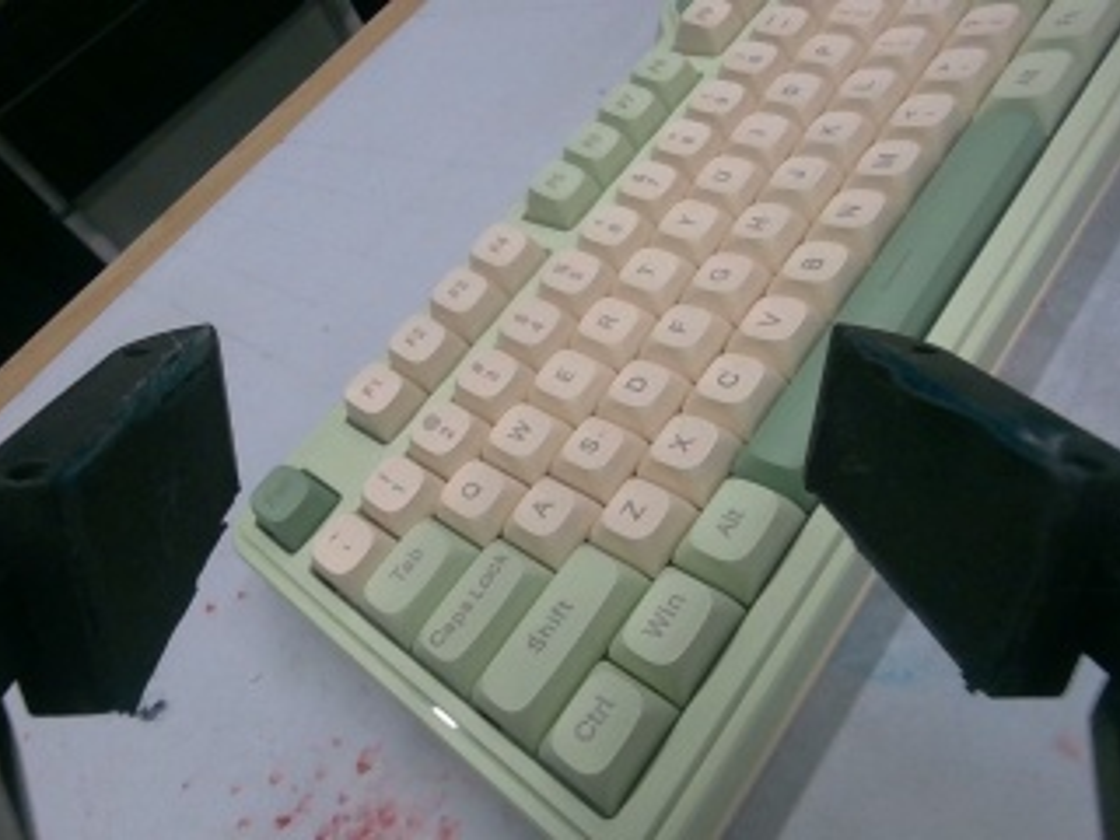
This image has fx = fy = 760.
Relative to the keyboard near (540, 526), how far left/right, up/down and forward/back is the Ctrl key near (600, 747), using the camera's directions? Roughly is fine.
0.01 m to the right, 0.04 m down and 0.03 m back
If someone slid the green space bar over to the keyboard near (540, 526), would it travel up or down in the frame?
down
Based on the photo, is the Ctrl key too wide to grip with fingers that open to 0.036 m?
nope
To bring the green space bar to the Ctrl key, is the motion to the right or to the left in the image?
left
